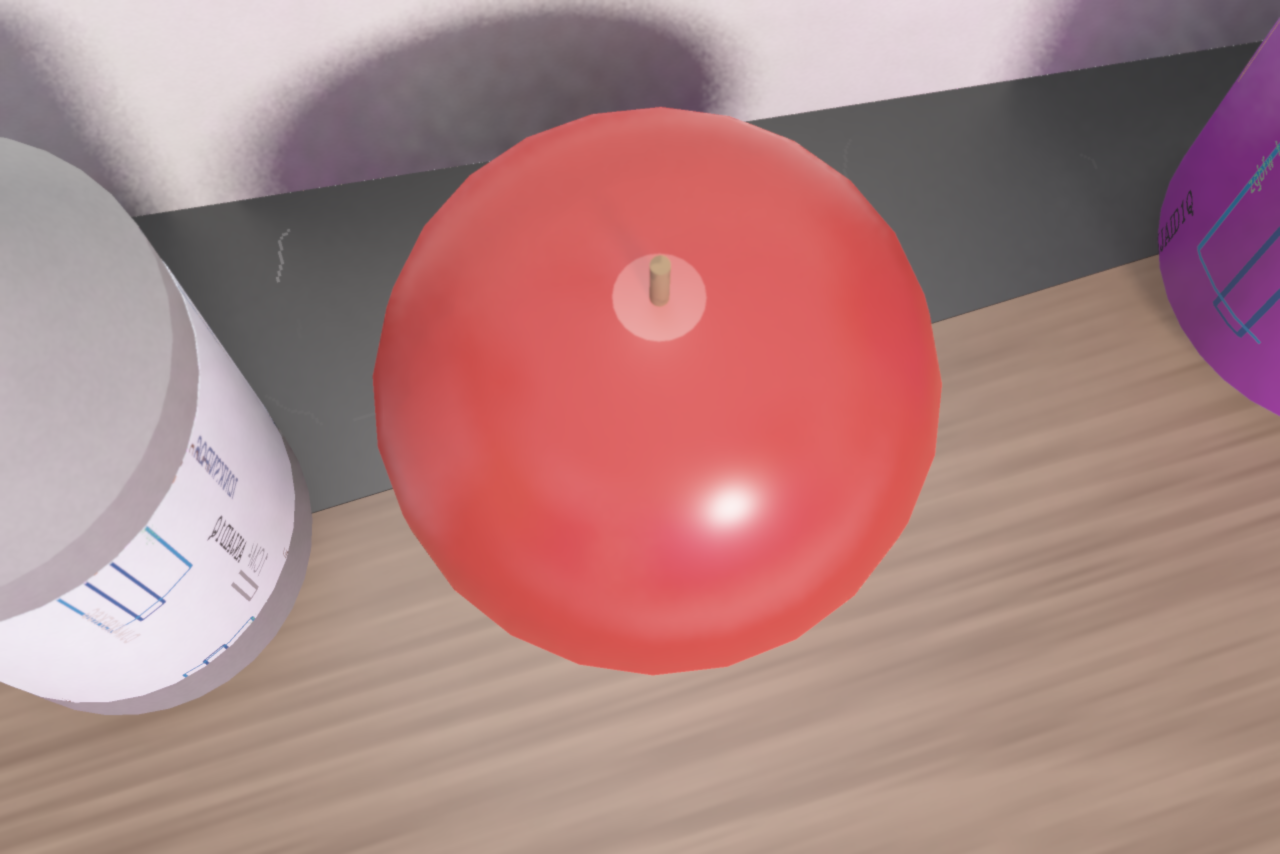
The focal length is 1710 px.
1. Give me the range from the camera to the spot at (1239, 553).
approximately 0.273 meters
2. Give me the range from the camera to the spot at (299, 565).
approximately 0.266 meters
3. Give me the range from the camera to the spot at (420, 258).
approximately 0.226 meters
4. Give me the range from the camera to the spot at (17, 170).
approximately 0.189 meters
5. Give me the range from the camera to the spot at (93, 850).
approximately 0.260 meters
